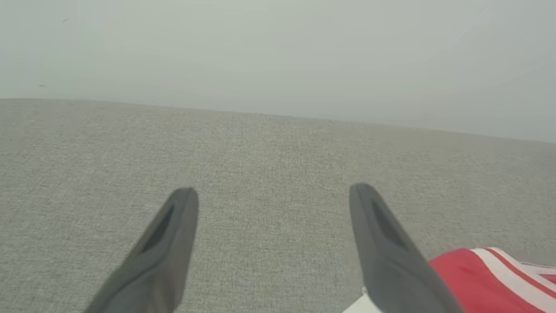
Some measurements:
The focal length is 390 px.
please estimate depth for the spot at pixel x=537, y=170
389 mm
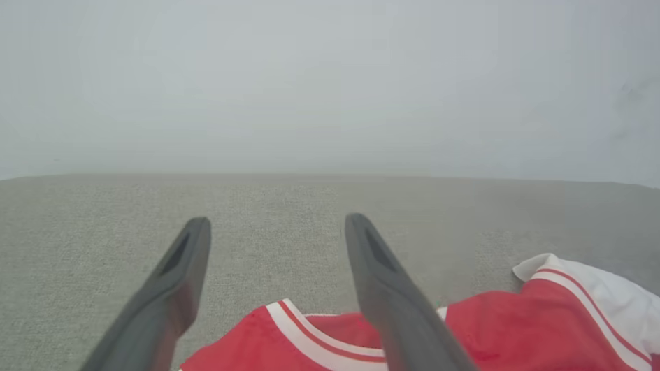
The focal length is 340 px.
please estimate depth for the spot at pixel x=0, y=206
346 mm
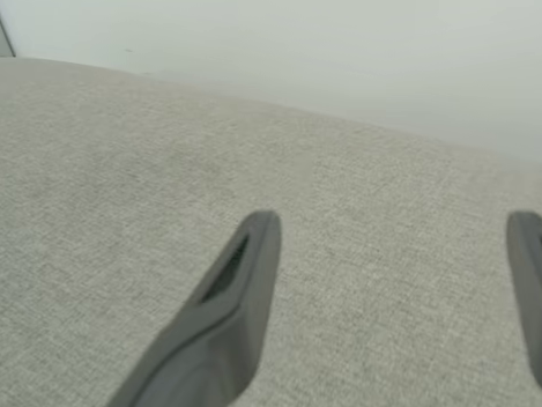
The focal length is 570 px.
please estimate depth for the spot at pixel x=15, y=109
439 mm
